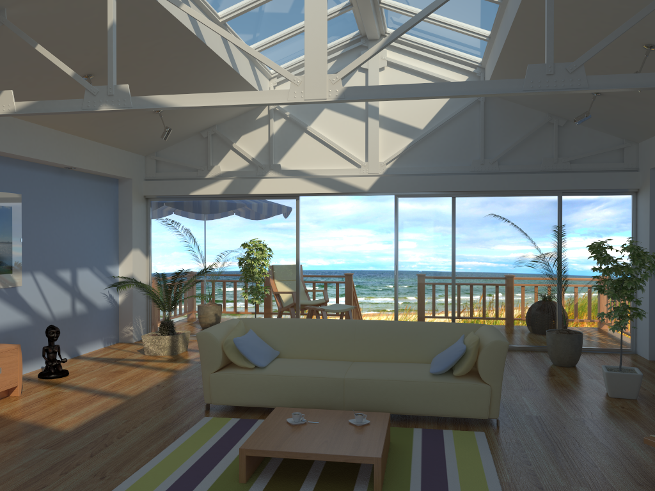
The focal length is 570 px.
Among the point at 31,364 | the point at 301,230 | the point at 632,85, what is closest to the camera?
the point at 632,85

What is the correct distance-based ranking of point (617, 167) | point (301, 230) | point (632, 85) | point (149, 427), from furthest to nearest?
point (301, 230)
point (617, 167)
point (149, 427)
point (632, 85)

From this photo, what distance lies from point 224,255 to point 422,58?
12.2 ft

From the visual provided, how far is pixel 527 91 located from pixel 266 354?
282 centimetres

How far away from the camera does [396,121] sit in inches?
291

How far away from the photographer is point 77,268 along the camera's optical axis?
22.1 feet

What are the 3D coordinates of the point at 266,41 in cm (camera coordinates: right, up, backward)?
(-71, 236, -658)

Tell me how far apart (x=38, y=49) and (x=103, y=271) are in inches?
155

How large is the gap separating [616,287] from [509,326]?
2.31 metres

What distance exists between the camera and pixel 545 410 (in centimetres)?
460

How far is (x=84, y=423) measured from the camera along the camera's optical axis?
14.0ft

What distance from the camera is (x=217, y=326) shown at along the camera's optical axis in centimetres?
480

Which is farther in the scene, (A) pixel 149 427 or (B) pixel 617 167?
(B) pixel 617 167

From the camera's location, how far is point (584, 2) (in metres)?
4.09

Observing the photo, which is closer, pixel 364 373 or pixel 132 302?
pixel 364 373

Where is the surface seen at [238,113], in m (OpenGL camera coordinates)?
(-1.20, 1.78, -7.64)

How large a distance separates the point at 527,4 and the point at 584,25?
0.48m

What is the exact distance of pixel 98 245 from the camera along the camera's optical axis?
23.5 feet

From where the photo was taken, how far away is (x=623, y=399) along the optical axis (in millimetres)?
4906

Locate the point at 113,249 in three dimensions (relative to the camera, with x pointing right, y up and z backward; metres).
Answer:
(-2.83, -0.05, -7.51)

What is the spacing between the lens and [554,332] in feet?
20.4

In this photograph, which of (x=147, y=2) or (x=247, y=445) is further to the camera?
(x=147, y=2)

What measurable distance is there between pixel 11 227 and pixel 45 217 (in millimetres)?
546
